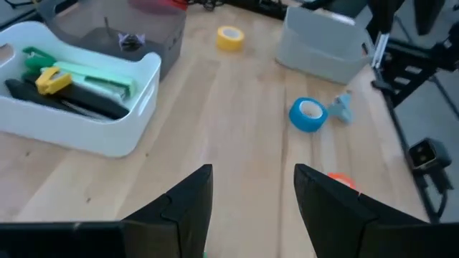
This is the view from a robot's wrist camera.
Of the green stapler and the pale blue staple remover at <343, 107>, which would the gripper's fingertips have to travel a shorter distance to reach?
A. the pale blue staple remover
B. the green stapler
B.
In this photo, with respect to the small dark staple remover at <129, 41>, does the pale blue staple remover at <343, 107> appear left or right?
A. left
B. right
B.
Would a 200 millimeters advance of the gripper push its fingertips past the spot where they're even with the small dark staple remover at <129, 41>?
A. Yes
B. No
B.
In the frame, which way do you look from the pale blue staple remover at <343, 107> to find the small dark staple remover at <129, 41>: down or up?
A. down
B. up
B.
